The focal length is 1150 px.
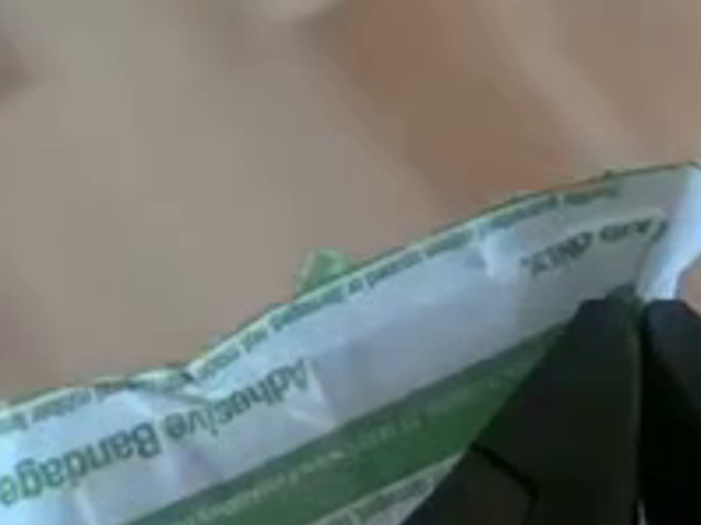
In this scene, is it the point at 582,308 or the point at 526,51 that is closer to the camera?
the point at 582,308

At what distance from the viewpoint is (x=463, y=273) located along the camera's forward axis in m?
0.113

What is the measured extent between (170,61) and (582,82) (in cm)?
8.4

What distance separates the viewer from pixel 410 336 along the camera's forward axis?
0.113 metres

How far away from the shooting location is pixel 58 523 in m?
0.113

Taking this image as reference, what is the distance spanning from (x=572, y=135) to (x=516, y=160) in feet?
0.043

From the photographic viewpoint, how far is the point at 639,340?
94 mm

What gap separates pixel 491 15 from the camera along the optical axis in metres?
0.236

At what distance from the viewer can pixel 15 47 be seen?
234 millimetres

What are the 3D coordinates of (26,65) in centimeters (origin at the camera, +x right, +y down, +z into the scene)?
(-6.2, -3.9, 23.4)

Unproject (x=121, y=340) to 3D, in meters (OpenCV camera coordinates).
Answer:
(-0.042, 0.014, 0.230)

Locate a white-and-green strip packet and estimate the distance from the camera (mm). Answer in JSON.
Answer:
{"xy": [308, 410], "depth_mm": 113}

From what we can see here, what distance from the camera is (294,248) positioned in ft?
0.760

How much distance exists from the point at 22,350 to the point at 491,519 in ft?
0.579

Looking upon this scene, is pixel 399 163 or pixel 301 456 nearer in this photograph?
pixel 301 456

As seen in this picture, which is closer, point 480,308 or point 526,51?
point 480,308

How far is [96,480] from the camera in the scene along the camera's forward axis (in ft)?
0.372

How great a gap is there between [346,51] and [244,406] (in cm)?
13.4
